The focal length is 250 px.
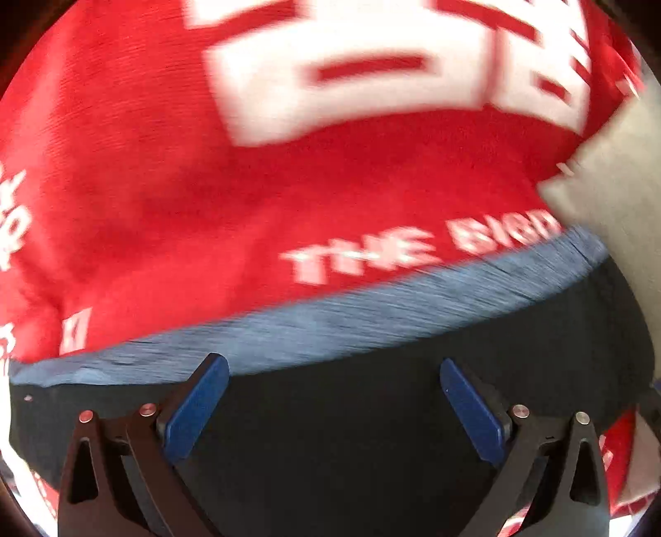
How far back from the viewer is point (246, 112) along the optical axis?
11.2 cm

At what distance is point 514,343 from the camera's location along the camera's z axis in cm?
11.0

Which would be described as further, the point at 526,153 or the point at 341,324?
the point at 526,153

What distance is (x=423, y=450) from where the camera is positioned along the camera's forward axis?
0.099 metres

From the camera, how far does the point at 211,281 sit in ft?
0.513

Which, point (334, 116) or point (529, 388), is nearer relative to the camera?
point (529, 388)

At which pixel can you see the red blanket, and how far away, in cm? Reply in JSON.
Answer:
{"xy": [206, 198], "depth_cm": 15.8}

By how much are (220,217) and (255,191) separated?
3.3 cm

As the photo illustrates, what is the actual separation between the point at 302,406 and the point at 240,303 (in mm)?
71

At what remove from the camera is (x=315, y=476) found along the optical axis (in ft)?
0.328

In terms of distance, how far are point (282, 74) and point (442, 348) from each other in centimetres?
16.3

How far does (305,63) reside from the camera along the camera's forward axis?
0.095 metres

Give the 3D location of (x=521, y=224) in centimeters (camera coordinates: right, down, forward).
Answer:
(14.1, -4.3, 14.7)

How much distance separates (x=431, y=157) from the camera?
0.160 m

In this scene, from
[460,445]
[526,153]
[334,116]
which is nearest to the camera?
[460,445]

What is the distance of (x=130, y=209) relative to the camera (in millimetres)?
139

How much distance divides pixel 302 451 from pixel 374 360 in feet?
0.194

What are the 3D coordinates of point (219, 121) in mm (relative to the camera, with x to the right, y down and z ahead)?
(-62, -89, 112)
